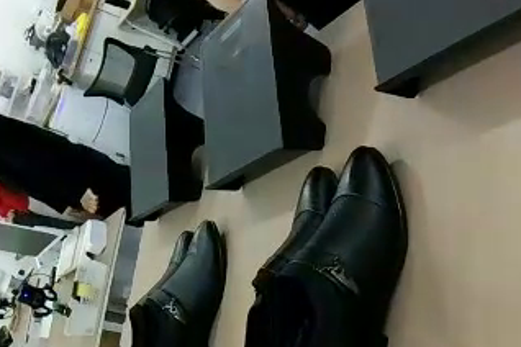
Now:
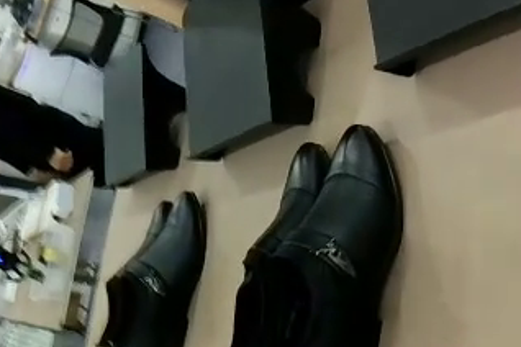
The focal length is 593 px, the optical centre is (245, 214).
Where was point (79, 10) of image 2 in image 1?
[111, 51]
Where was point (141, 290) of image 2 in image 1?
[162, 317]
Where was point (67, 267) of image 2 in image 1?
[99, 303]
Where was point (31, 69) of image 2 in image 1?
[67, 110]
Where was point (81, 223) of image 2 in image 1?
[112, 260]
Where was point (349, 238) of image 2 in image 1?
[353, 256]
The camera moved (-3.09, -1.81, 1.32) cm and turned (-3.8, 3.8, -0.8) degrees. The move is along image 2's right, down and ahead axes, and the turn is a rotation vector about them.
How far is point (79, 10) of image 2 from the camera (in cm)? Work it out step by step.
Match in image 1: (111, 51)
Lens distortion: too large to triangulate
Depth by eye ~ 384.6 cm
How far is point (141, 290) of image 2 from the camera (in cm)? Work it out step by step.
Match in image 1: (162, 317)
Lens distortion: small
Without the rotation = (162, 317) rotated by (3.8, -3.8, 0.8) degrees = (121, 276)
Shift in x = 121 - 141 = -20 px
Pixels from centre = 121 - 245 = -124 px
Depth = (focal length * move right - pixels from centre * move ahead) / shift = (593 * (-3.09) - (-124) * 1.32) / (-20) = (-1832.37 - (-163.68)) / (-20) = -1668.69 / (-20) = 83.4 cm
